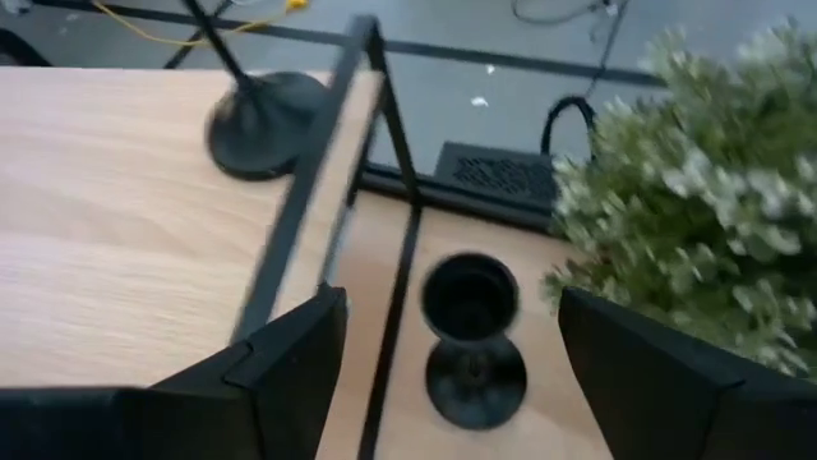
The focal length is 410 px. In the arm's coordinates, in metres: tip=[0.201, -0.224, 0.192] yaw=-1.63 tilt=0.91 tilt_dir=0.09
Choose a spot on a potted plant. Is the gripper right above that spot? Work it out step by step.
Potted plant: pixel (684, 215)
Spot straight below the gripper: (480, 408)
Gap right in the picture ≈ 0.076 m
Gap up in the picture ≈ 0.035 m
Picture right, in the arm's axes = (cos(yaw), sin(yaw)) = (cos(-1.63), sin(-1.63)) = (-0.059, -0.998)
Picture up, in the arm's axes = (-sin(yaw), cos(yaw)) = (0.998, -0.059)
Move = gap right × picture right + gap up × picture up = 0.076 × (-0.059, -0.998) + 0.035 × (0.998, -0.059) = (0.030, -0.078) m
Target = tip + move = (0.201, -0.224) + (0.030, -0.078) = (0.231, -0.302) m
Distance to move = √(0.030² + (-0.078)²) = 0.084 m
Lined up (within 0.02 m)? 0.084 ≥ 0.02, so no
